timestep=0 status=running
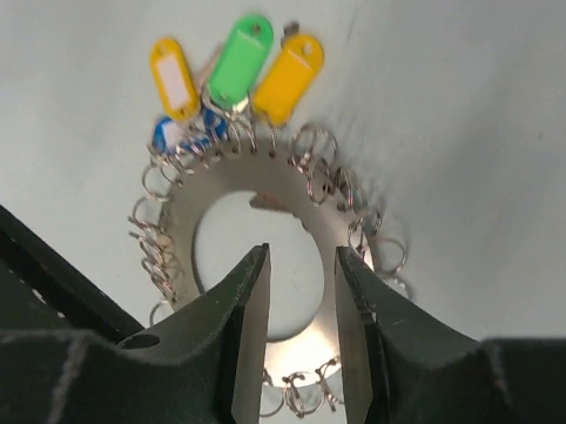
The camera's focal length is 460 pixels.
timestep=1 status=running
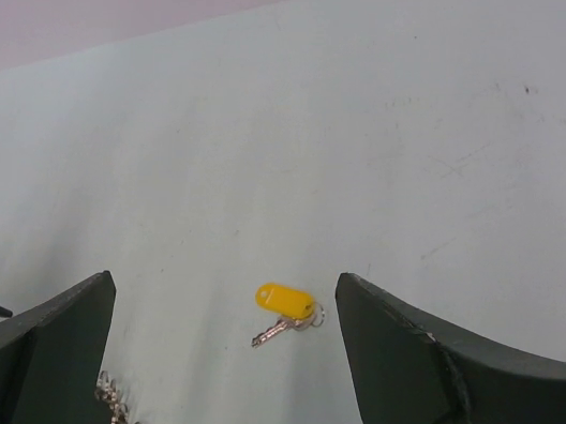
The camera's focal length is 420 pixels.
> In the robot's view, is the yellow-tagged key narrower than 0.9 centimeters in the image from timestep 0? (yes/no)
No.
